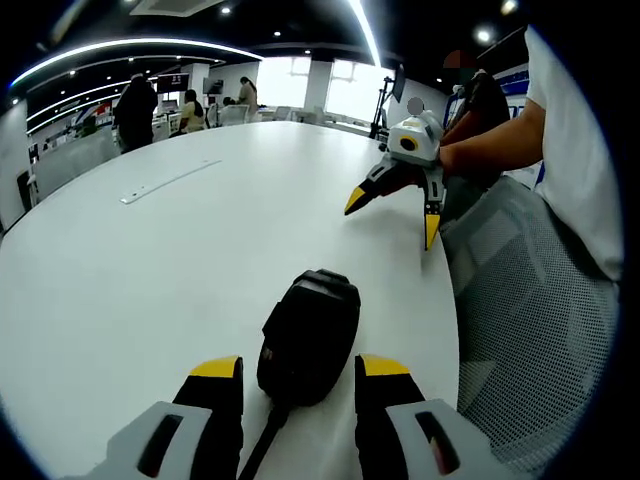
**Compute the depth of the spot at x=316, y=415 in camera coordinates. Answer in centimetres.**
12.6

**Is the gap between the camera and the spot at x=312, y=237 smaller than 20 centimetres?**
no

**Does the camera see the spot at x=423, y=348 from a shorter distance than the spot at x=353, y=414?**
no

